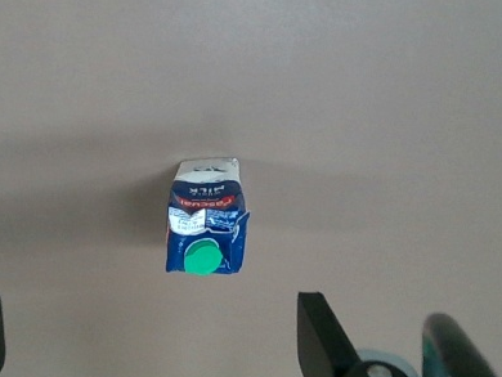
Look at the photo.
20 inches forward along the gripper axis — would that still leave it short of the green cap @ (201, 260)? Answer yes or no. no
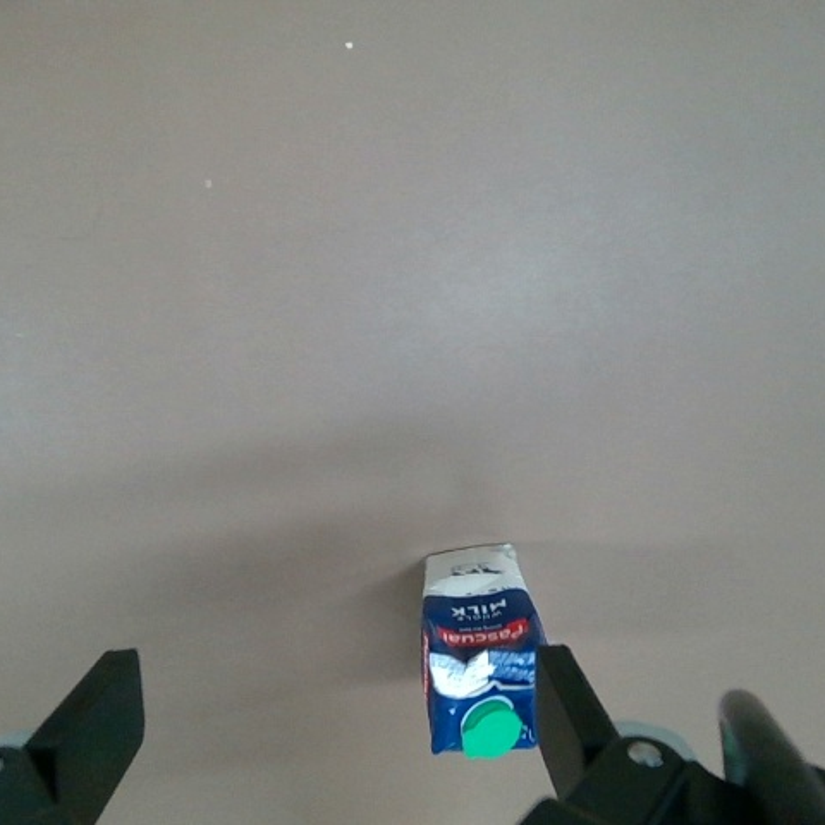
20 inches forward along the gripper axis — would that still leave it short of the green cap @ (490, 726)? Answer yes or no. no
